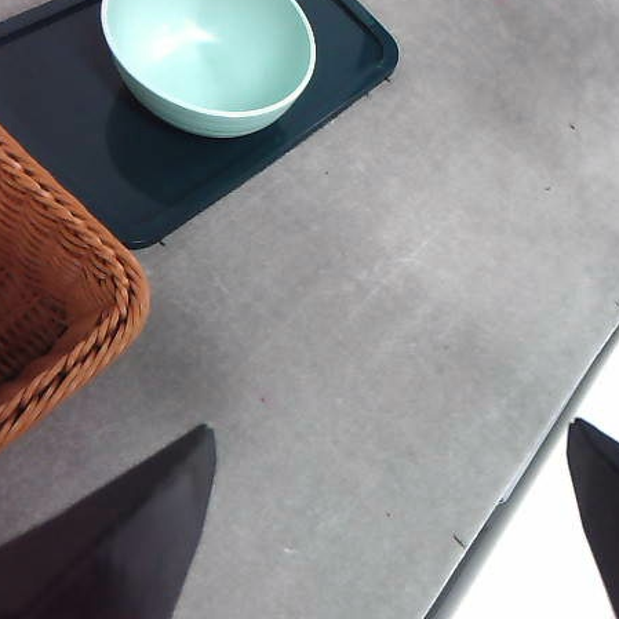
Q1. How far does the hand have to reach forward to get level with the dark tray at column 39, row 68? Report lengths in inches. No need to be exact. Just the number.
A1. 12

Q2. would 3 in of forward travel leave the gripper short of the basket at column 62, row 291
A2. Yep.

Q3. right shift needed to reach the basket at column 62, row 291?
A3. Nope.

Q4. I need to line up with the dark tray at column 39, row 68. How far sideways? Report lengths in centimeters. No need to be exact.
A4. 21 left

